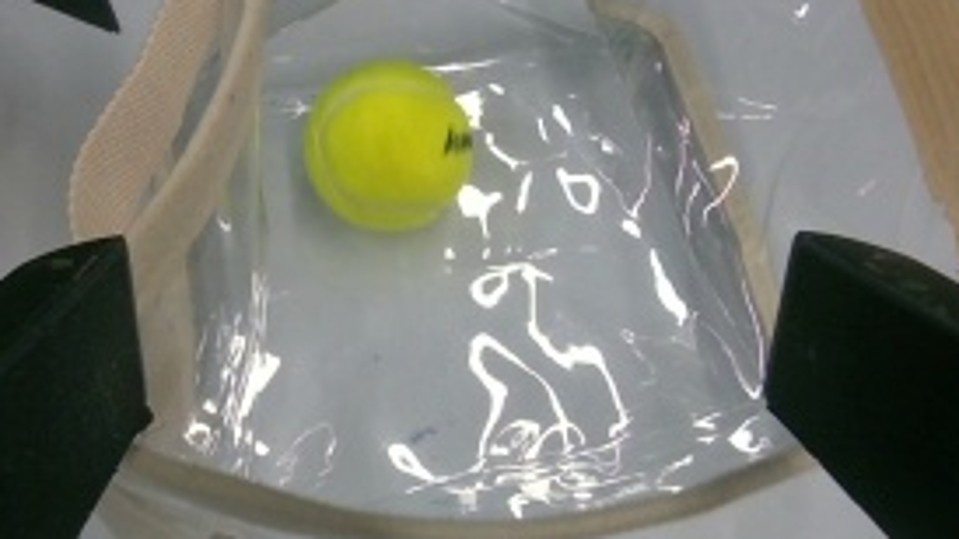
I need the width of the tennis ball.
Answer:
About 0.067m
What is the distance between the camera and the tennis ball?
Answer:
About 0.286m
